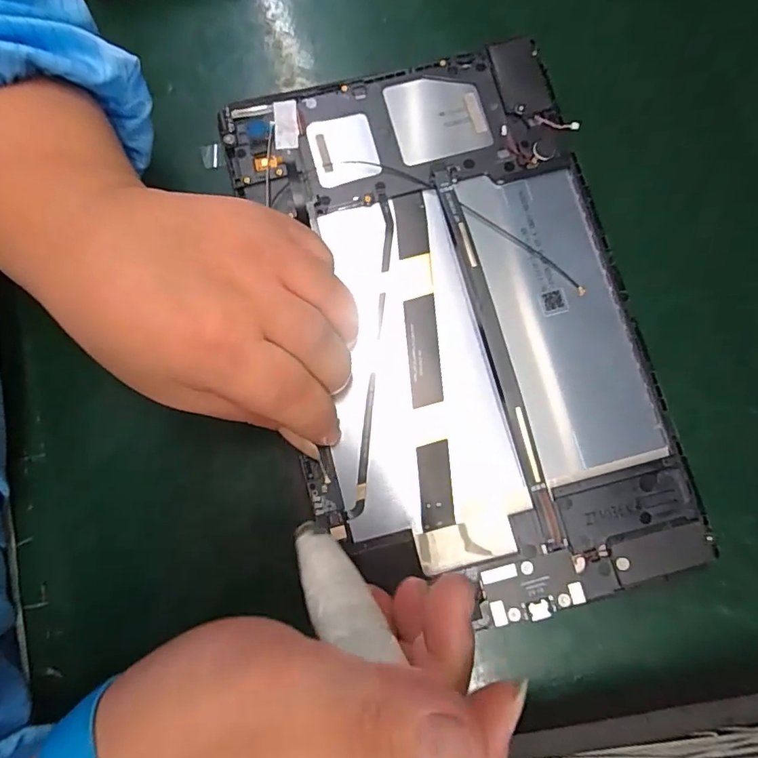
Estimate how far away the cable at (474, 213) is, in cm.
22.1
